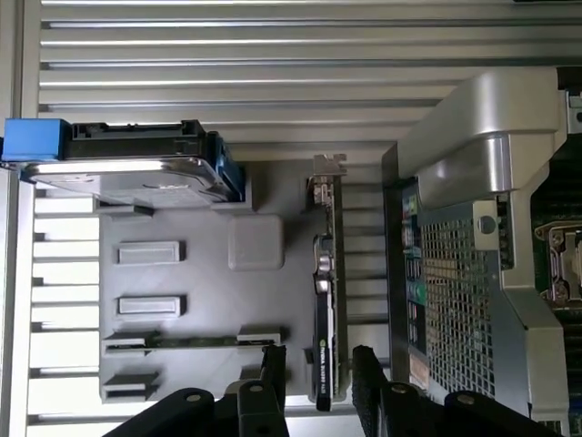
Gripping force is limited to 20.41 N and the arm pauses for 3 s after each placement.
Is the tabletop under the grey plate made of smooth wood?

No, the tabletop is made of ridged metal slats.

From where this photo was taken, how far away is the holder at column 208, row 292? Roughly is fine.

32 cm

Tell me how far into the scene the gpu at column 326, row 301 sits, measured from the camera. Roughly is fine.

24 cm

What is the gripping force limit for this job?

The gripping force limit is 20.41 N.

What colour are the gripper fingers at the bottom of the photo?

The gripper fingers are black.

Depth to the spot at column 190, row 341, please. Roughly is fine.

30 cm

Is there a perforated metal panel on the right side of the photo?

Yes, there is.

